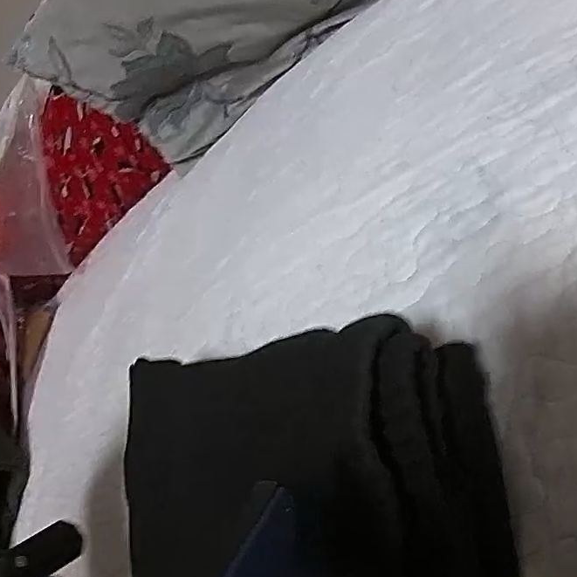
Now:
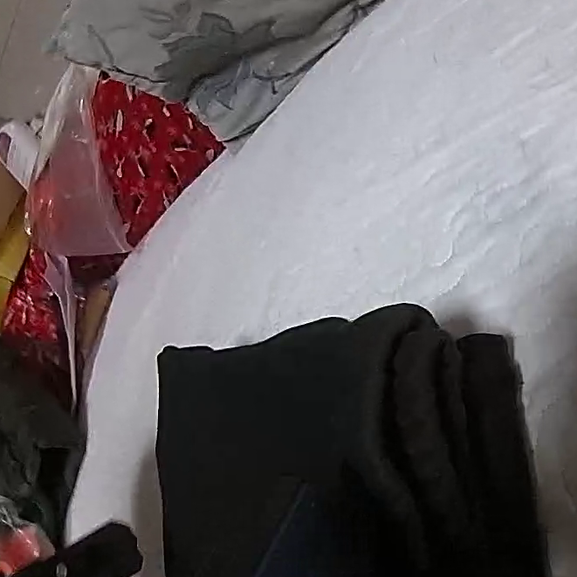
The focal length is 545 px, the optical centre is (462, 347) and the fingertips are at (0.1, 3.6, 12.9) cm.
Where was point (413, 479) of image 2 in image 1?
[397, 470]
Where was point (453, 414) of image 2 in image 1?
[432, 411]
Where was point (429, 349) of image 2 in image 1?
[408, 354]
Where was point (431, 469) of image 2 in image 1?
[413, 460]
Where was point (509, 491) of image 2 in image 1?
[482, 480]
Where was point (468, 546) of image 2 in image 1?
[446, 529]
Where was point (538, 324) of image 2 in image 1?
[500, 331]
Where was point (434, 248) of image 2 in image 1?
[398, 265]
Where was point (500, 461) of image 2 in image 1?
[474, 453]
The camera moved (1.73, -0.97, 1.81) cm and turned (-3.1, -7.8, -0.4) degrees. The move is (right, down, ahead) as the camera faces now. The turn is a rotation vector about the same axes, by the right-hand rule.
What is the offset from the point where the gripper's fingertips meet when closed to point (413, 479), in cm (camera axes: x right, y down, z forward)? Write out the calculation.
Same point in image 1: (397, 470)
Lens distortion: small
Corrected for the turn = (397, 470) rotated by (3.1, 7.8, 0.4) degrees = (471, 438)
Shift in x = 471 - 413 = 58 px
Pixels from centre = 471 - 462 = 9 px
Depth = (focal length * move right - pixels from centre * move ahead) / shift = (545 * 1.73 - 9 * 1.81) / 58 = (942.85 - 16.29) / 58 = 926.56 / 58 = 16.0 cm
Right of the camera = (x - centre x) * depth / focal length = (413 - 462) * 16.0 / 545 = -1.4 cm
Down from the camera = (y - centre y) * depth / focal length = (479 - 347) * 16.0 / 545 = 3.9 cm
From the fingertips = (right, down, depth) - fingertips = (-1.4, 3.9, 16.0) - (0.1, 3.6, 12.9) = (-1.5, 0.3, 3.1) cm
Would the fingertips close on that exact spot? no
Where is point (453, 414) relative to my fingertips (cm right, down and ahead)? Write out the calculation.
Same point in image 1: (432, 411)
Lens distortion: small
Corrected for the turn = (432, 411) rotated by (3.1, 7.8, 0.4) degrees = (506, 381)
Shift in x = 506 - 453 = 53 px
Pixels from centre = 506 - 462 = 44 px
Depth = (focal length * move right - pixels from centre * move ahead) / shift = (545 * 1.73 - 44 * 1.81) / 53 = (942.85 - 79.64) / 53 = 863.21 / 53 = 16.3 cm
Right of the camera = (x - centre x) * depth / focal length = (453 - 462) * 16.3 / 545 = -0.3 cm
Down from the camera = (y - centre y) * depth / focal length = (414 - 347) * 16.3 / 545 = 2.0 cm
From the fingertips = (right, down, depth) - fingertips = (-0.3, 2.0, 16.3) - (0.1, 3.6, 12.9) = (-0.4, -1.6, 3.4) cm
Would the fingertips close on that exact spot? no
